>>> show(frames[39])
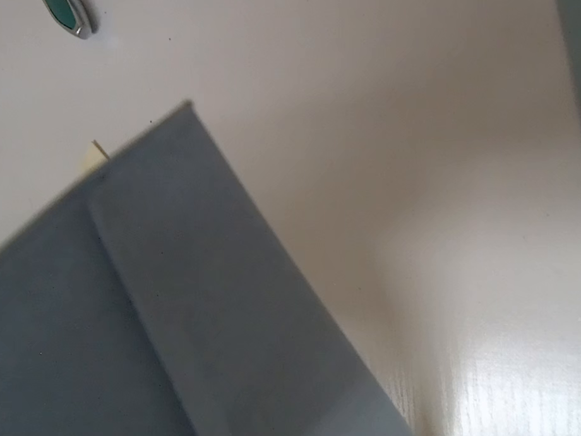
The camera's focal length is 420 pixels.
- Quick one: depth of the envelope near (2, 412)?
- The distance from the camera to the envelope near (2, 412) comes out to 77 mm.
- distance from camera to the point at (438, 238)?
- The photo places the point at (438, 238) at a depth of 195 mm.
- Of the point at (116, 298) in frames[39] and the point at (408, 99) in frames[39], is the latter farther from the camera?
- yes
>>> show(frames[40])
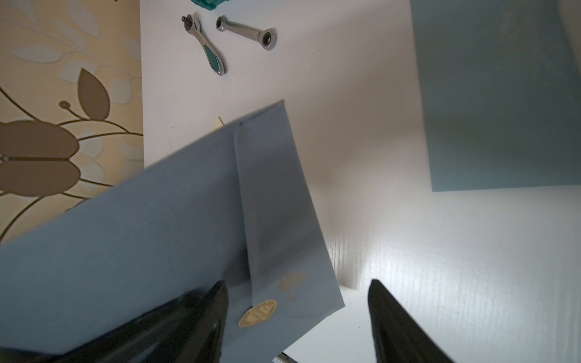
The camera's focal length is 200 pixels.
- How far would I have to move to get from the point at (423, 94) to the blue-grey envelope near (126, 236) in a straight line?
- The actual distance between the point at (423, 94) and the blue-grey envelope near (126, 236) is close to 224 mm.
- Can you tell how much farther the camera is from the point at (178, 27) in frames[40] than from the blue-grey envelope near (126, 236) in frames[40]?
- The difference in camera distance, the point at (178, 27) in frames[40] minus the blue-grey envelope near (126, 236) in frames[40], is 354 mm.
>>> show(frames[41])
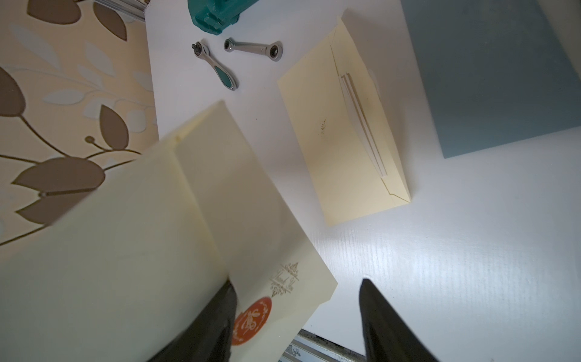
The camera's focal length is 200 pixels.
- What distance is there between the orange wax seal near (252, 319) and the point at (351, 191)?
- The estimated distance from the point at (351, 191) to the orange wax seal near (252, 319) is 191 mm.
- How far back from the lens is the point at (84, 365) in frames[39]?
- The point at (84, 365) in frames[39] has a depth from the camera of 83 mm.
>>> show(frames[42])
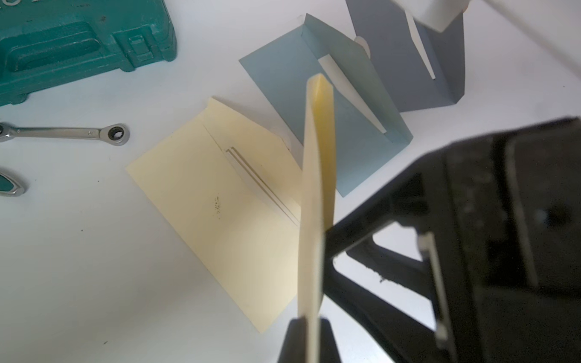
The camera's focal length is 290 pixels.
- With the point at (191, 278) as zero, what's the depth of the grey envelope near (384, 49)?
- The depth of the grey envelope near (384, 49) minus the depth of the point at (191, 278) comes out to 101 mm.
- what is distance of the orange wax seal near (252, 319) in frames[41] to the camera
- The distance between the lens and the orange wax seal near (252, 319) in frames[41] is 102 mm.
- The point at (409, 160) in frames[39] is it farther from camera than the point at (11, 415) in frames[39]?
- yes
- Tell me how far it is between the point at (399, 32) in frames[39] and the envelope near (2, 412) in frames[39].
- The distance of the point at (399, 32) in frames[39] from the envelope near (2, 412) in frames[39] is about 195 mm.
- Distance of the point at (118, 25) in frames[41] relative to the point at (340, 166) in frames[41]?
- Measured in 3D, the distance from the point at (340, 166) in frames[41] to the point at (118, 25) in frames[41] is 749 mm.
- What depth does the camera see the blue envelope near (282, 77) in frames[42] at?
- From where the picture was taken, the blue envelope near (282, 77) in frames[42] is about 369 mm away.
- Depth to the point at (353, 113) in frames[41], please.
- The depth at the point at (353, 113) in frames[41] is 253 mm.
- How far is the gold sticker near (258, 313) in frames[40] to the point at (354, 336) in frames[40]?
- A string stretched from the gold sticker near (258, 313) in frames[40] to the point at (354, 336) in frames[40] would measure 153 mm.
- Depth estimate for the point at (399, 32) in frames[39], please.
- The distance from the camera to the point at (399, 32) in frames[39] comes out to 202 mm.
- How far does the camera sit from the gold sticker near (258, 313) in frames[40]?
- The camera sees the gold sticker near (258, 313) in frames[40] at a depth of 137 mm.
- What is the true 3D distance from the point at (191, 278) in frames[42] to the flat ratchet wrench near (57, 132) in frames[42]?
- The point at (191, 278) in frames[42] and the flat ratchet wrench near (57, 132) in frames[42] sit about 211 mm from each other.
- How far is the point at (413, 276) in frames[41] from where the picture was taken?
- The photo places the point at (413, 276) in frames[41] at a depth of 228 mm.
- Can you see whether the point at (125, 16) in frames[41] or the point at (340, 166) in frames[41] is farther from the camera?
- Depth comparison of the point at (125, 16) in frames[41] and the point at (340, 166) in frames[41]: the farther is the point at (125, 16) in frames[41].
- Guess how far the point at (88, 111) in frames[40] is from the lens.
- From the lens, the point at (88, 111) in frames[40] is about 506 mm away.
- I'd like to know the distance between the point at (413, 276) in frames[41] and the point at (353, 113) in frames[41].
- The point at (413, 276) in frames[41] and the point at (353, 113) in frames[41] sit about 190 mm from each other.
